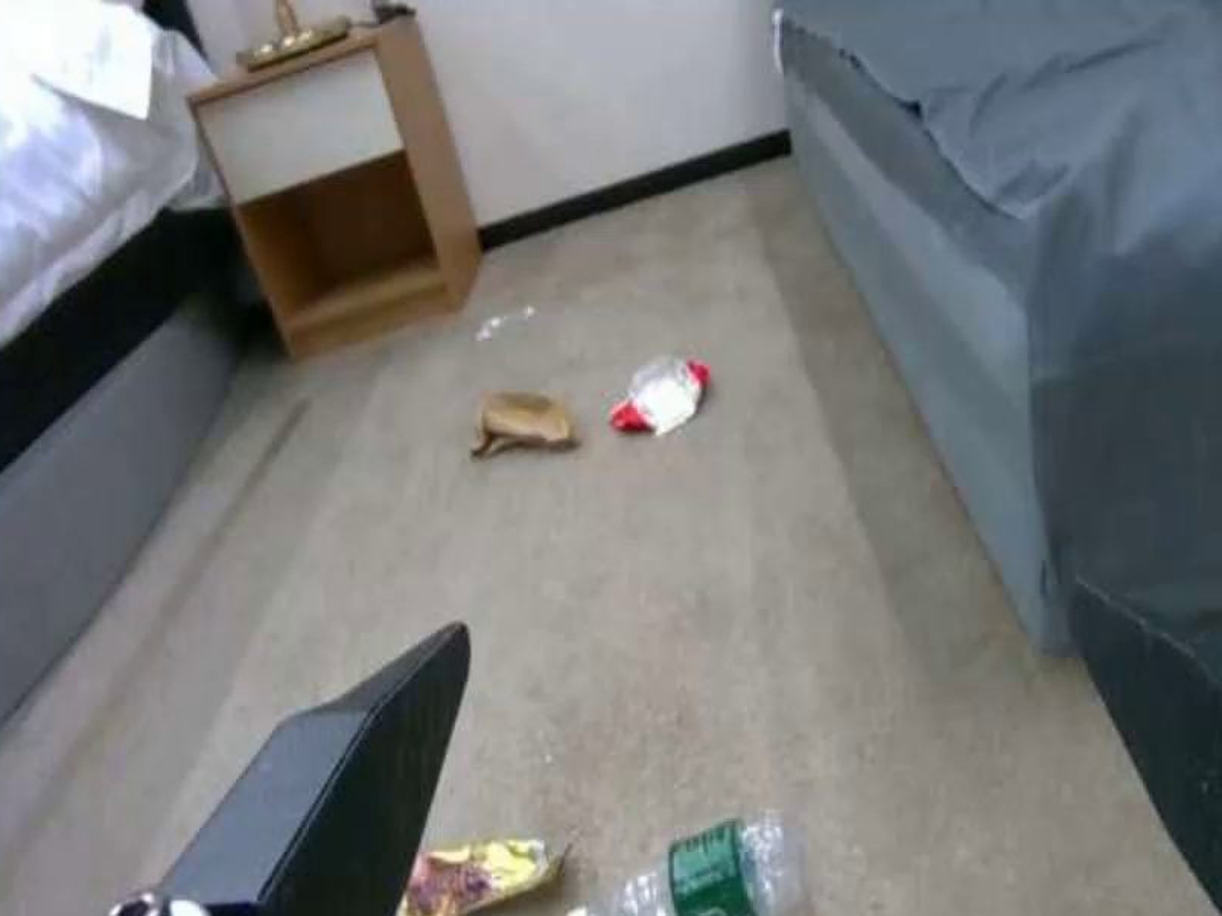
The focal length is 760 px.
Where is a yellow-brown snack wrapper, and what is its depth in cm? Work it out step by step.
Location: (467, 883)
Edges: (452, 847), (480, 910)
Size in the image = √((480 − 452)² + (910 − 847)²) = 69 px
Actual size ≈ 5.9 cm
Depth = focal length × actual size ÷ size in the image = 760 × 5.9 ÷ 69 = 65.0 cm
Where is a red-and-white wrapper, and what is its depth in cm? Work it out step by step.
Location: (661, 396)
Edges: (626, 396), (705, 396)
Size in the image = 705 − 626 = 79 px
Actual size ≈ 11.6 cm
Depth = focal length × actual size ÷ size in the image = 760 × 11.6 ÷ 79 = 111.6 cm
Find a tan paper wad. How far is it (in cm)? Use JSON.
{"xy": [522, 420], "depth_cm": 113.3}
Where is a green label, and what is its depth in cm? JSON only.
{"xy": [688, 892], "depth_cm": 52.4}
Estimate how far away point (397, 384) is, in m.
1.46
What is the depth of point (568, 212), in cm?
191.1
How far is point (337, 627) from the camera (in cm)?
95.0
